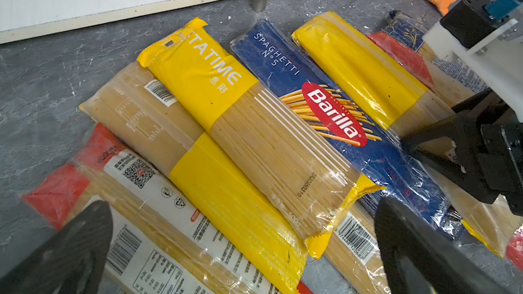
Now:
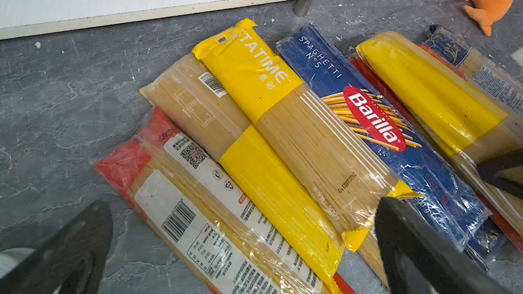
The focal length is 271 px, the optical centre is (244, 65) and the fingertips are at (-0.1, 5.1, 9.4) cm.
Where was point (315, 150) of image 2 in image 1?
[272, 154]
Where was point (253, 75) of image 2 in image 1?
[203, 79]
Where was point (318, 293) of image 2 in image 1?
out of view
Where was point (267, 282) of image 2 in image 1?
out of view
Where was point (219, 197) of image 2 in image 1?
[169, 218]
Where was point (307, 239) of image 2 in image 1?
[266, 251]
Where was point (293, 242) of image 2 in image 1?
[251, 257]
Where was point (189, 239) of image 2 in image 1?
[135, 269]
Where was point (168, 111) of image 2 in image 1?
[111, 127]
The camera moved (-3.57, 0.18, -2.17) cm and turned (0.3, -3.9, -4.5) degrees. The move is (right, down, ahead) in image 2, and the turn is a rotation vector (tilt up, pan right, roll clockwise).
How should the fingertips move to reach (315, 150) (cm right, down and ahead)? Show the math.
In image 1: (272, 154)
Lens distortion: small
Corrected for the turn = (272, 154) rotated by (-0.3, 3.9, 4.5) degrees = (284, 159)
Disparity in x = 284 - 315 = -31 px
Pixels from centre = 284 - 244 = 40 px
Depth = (focal length * move right - pixels from centre * move ahead) / disparity = (271 * (-3.57) - 40 * (-2.17)) / (-31) = (-967.47 - (-86.8)) / (-31) = -880.67 / (-31) = 28.4 cm
Right of the camera ~ 7.5 cm
Down from the camera ~ 8.4 cm
Offset = (right, down, depth) - fingertips = (7.5, 8.4, 28.4) - (-0.1, 5.1, 9.4) = (7.6, 3.3, 19.0) cm
If I closed now, would that point be between the fingertips? no
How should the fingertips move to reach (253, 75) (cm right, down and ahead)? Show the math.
In image 1: (203, 79)
Lens distortion: small
Corrected for the turn = (203, 79) rotated by (-0.3, 3.9, 4.5) degrees = (221, 78)
Disparity in x = 221 - 253 = -32 px
Pixels from centre = 221 - 244 = -23 px
Depth = (focal length * move right - pixels from centre * move ahead) / disparity = (271 * (-3.57) - (-23) * (-2.17)) / (-32) = (-967.47 - 49.91) / (-32) = -1017.38 / (-32) = 31.8 cm
Right of the camera = (x - centre x) * depth / focal length = (253 - 244) * 31.8 / 271 = 1.1 cm
Down from the camera = (y - centre y) * depth / focal length = (75 - 65) * 31.8 / 271 = 1.2 cm
Offset = (right, down, depth) - fingertips = (1.1, 1.2, 31.8) - (-0.1, 5.1, 9.4) = (1.2, -3.9, 22.4) cm
If I closed now, would that point be between the fingertips? no
